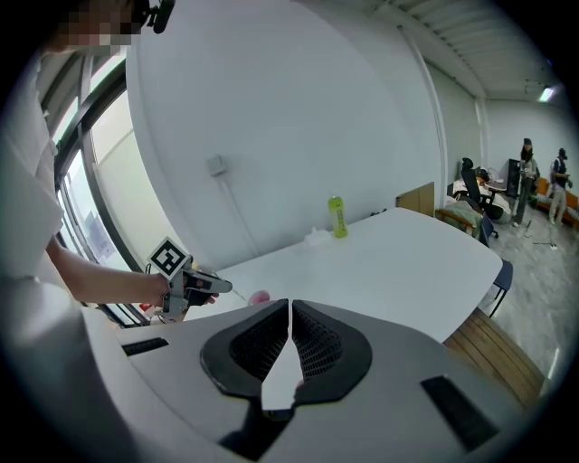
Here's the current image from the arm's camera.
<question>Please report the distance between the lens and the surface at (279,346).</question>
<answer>85 mm</answer>
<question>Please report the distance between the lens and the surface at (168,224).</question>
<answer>828 mm</answer>
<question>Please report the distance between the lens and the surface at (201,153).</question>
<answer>529 mm</answer>
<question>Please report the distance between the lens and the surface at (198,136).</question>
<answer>494 mm</answer>
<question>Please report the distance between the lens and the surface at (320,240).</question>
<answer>546 mm</answer>
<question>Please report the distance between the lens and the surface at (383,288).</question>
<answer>324 mm</answer>
